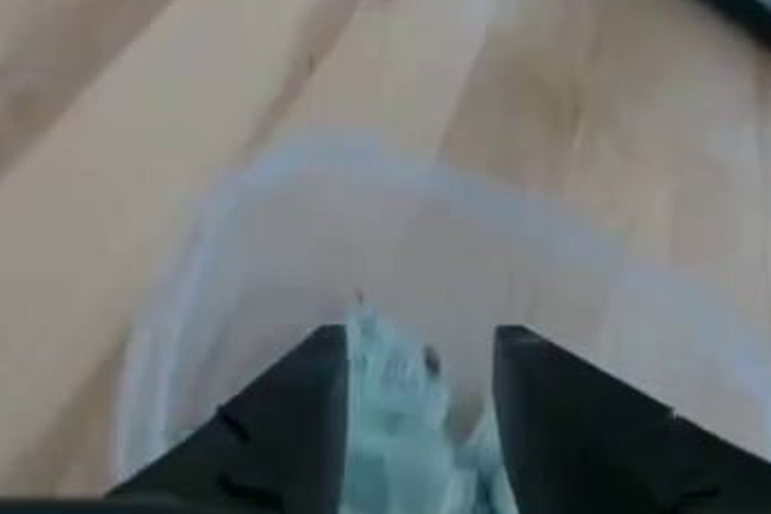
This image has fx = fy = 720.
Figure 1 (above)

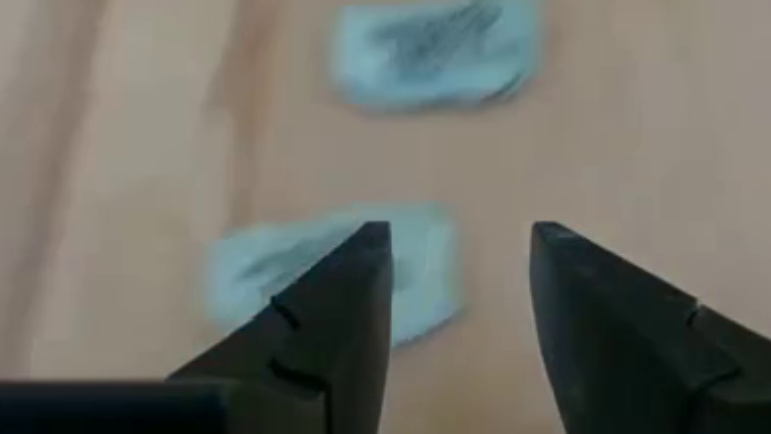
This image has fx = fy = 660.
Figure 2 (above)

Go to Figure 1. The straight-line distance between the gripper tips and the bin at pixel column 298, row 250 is 8.0cm.
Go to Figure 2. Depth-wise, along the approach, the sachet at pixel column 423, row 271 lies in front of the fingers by 3.4cm.
